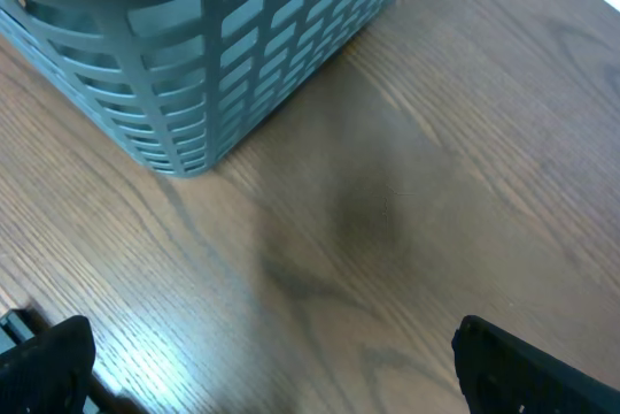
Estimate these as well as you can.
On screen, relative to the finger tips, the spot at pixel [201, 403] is lower.
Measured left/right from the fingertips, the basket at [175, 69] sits 4 centimeters to the left.
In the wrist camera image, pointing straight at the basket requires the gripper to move up.
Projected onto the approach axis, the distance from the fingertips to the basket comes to 10 centimeters.
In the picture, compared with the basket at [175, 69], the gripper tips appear lower.
